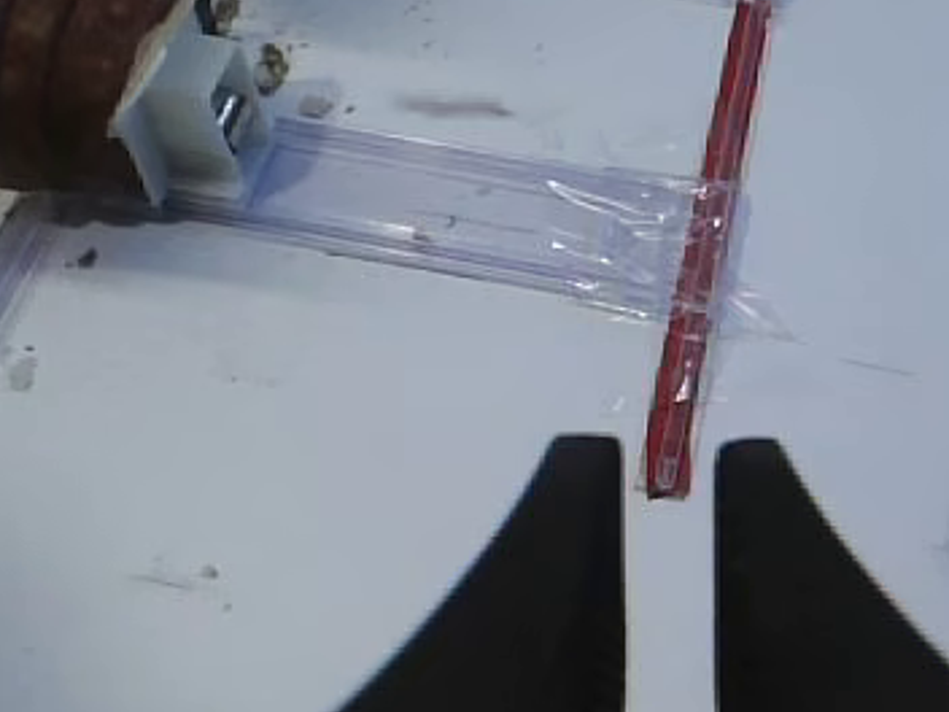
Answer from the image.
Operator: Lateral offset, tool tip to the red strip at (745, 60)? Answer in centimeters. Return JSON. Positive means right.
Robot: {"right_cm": 2.3}
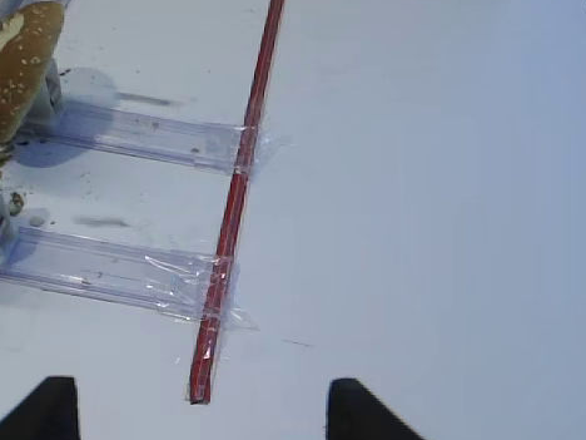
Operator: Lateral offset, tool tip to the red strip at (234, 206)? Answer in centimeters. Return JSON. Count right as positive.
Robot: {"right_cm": 2.1}
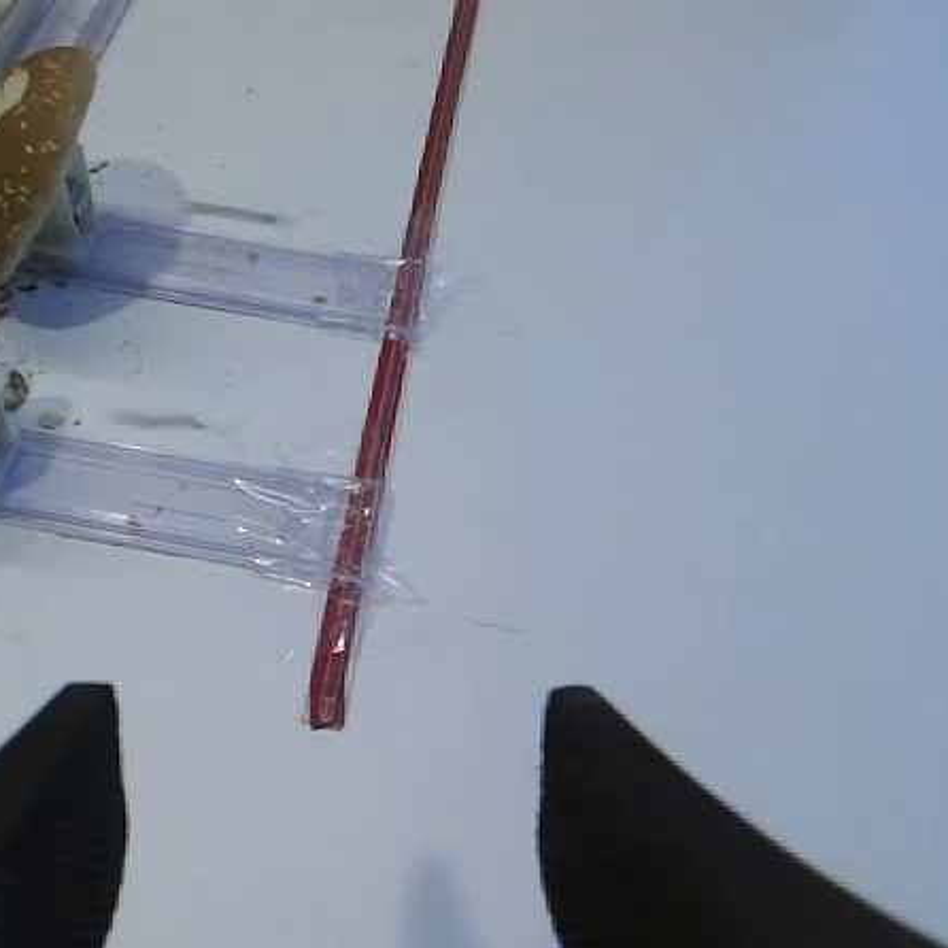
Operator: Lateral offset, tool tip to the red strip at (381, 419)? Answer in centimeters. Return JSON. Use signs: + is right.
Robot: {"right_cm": 1.9}
